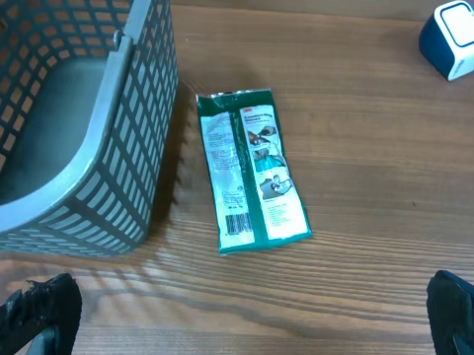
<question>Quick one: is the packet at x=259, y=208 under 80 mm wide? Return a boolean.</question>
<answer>false</answer>
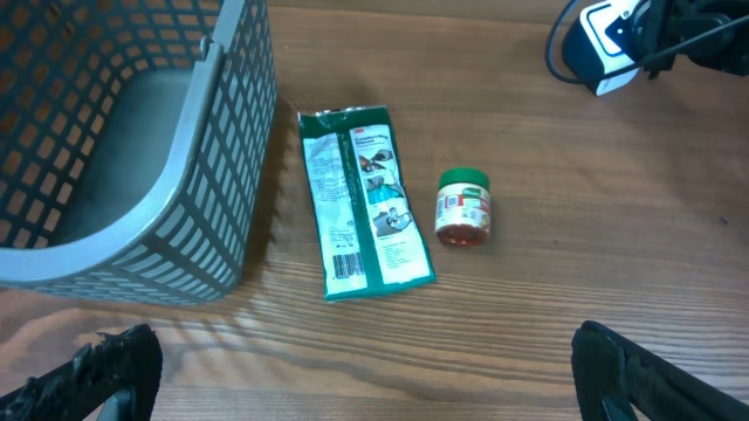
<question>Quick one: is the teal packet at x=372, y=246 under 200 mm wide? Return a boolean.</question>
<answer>true</answer>
